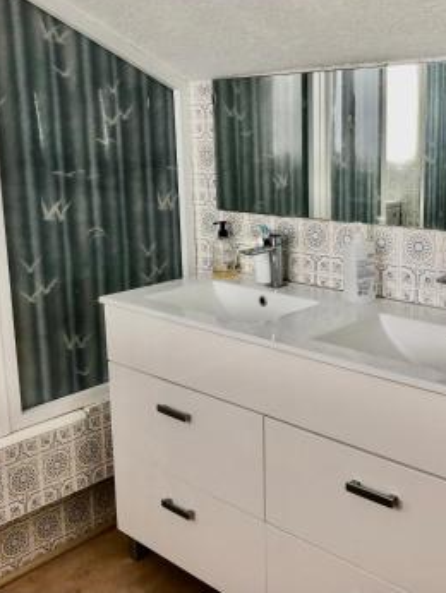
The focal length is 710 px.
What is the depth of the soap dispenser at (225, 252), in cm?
228.1
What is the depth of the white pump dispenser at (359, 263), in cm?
187.6
